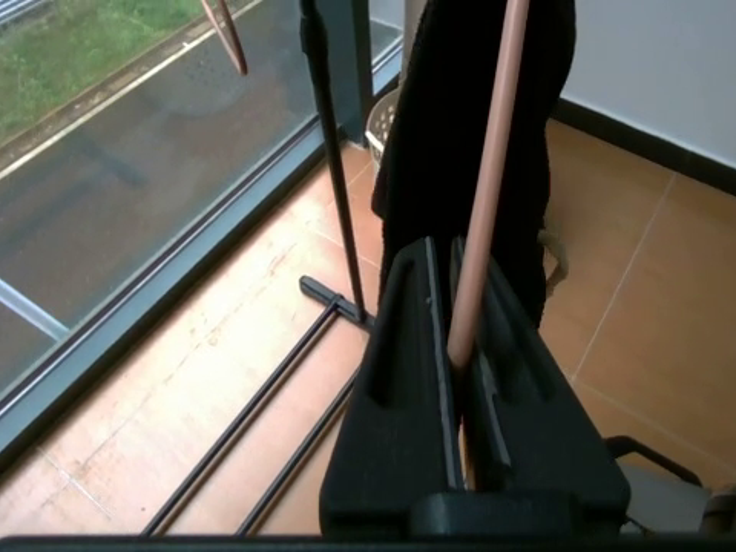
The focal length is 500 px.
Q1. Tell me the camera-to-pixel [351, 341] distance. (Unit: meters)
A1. 1.36 meters

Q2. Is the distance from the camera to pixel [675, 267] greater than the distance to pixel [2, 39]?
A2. yes

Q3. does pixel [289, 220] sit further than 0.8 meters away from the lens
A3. yes

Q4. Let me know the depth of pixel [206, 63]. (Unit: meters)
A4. 1.26 meters

